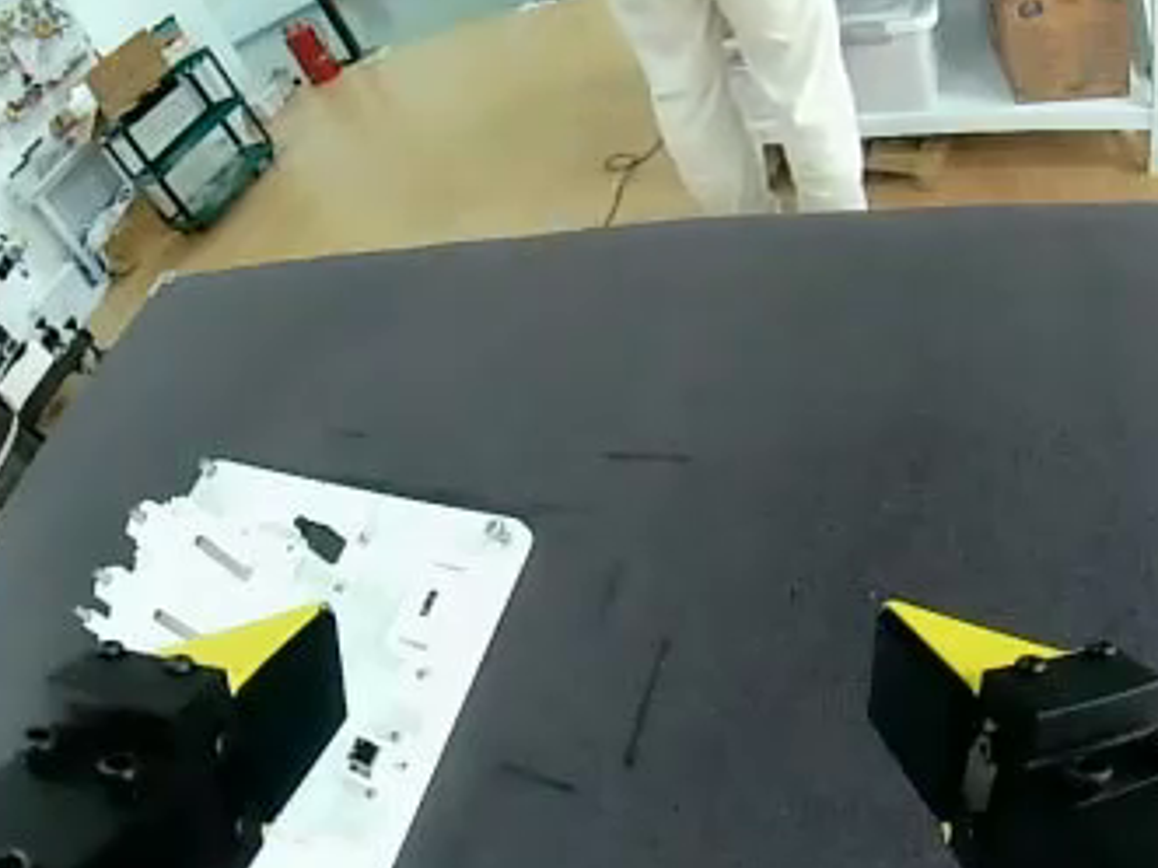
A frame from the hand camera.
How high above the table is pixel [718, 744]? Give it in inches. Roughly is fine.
0 inches
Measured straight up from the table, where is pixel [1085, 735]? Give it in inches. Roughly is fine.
8 inches
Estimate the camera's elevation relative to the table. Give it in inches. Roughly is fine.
11 inches
